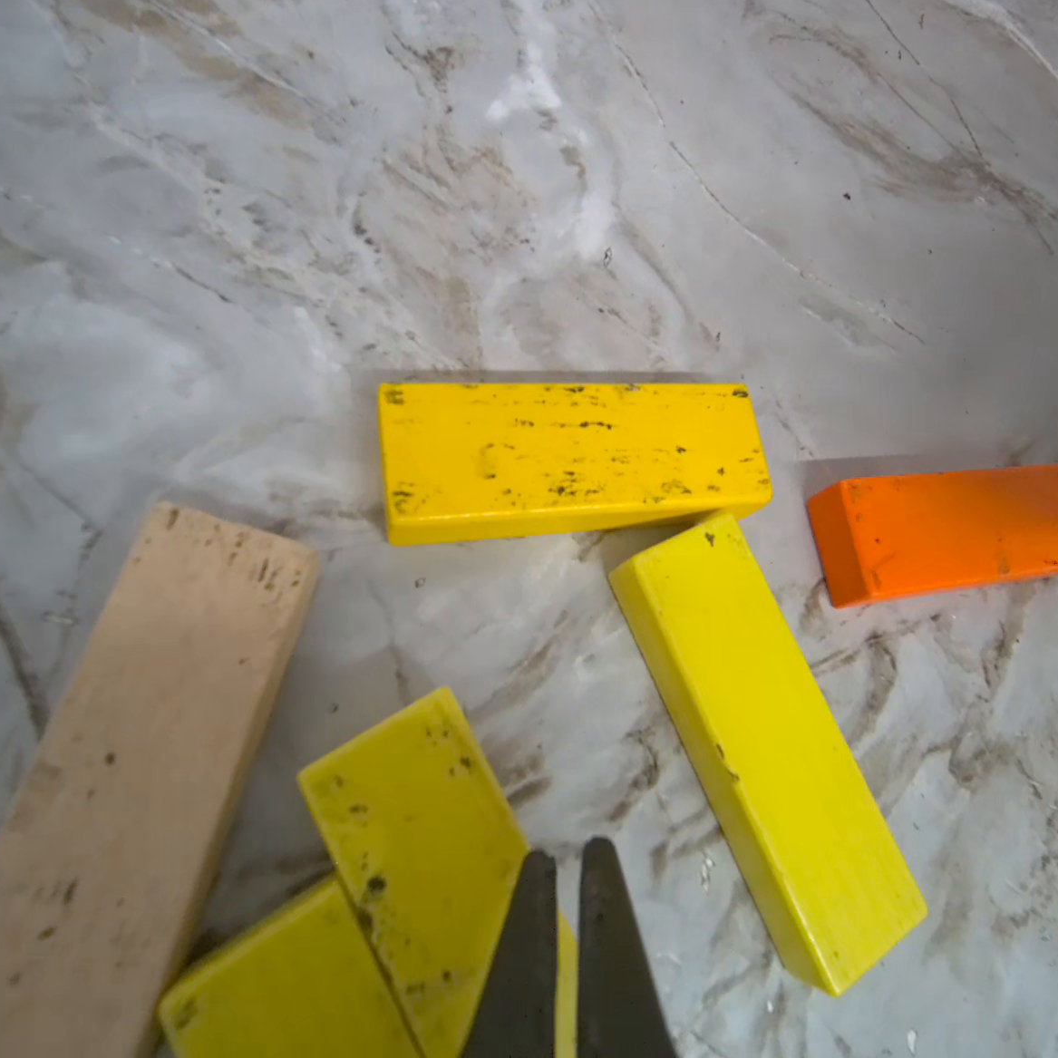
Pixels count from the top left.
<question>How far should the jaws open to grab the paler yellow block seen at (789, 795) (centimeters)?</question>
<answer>3.2 centimeters</answer>
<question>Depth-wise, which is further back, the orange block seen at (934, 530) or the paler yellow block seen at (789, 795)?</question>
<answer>the orange block</answer>
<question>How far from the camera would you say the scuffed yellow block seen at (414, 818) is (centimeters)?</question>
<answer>10.4 centimeters</answer>
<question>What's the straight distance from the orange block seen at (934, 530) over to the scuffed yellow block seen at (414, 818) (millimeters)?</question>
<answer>141 millimeters</answer>
